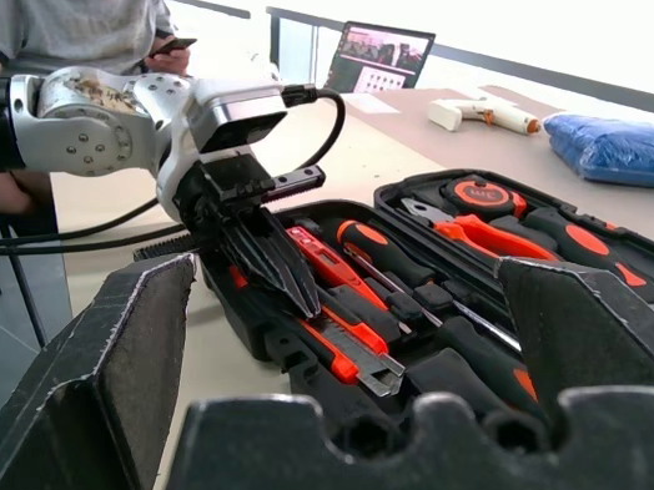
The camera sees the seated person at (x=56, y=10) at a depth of 925 millimeters.
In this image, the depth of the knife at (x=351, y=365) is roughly 233 millimeters.
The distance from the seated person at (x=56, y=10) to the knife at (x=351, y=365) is 1004 millimeters.
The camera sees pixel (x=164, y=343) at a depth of 80 millimeters.
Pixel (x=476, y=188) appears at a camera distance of 423 millimeters.
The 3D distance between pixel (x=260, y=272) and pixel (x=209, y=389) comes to 67 millimeters.
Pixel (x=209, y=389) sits 240 millimeters from the camera.
